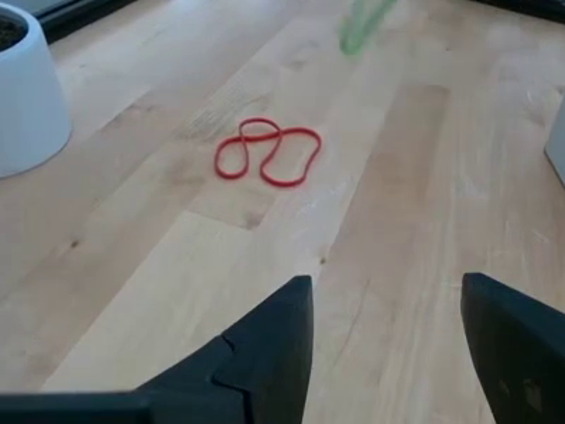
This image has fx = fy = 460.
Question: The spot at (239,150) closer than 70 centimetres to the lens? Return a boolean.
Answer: True

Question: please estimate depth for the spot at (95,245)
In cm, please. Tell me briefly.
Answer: I'd say 26.8 centimetres.

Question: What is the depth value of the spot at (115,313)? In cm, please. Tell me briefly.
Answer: Somewhere near 23.8 centimetres.

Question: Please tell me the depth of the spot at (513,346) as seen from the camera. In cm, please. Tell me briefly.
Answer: 7.6 centimetres, roughly.

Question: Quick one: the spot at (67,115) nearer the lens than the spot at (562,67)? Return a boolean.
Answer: True

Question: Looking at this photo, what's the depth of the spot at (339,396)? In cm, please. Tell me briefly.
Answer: The spot at (339,396) sits about 21.1 centimetres away.

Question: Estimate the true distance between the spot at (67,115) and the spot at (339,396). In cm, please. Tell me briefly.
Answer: My estimate is 25.9 centimetres.

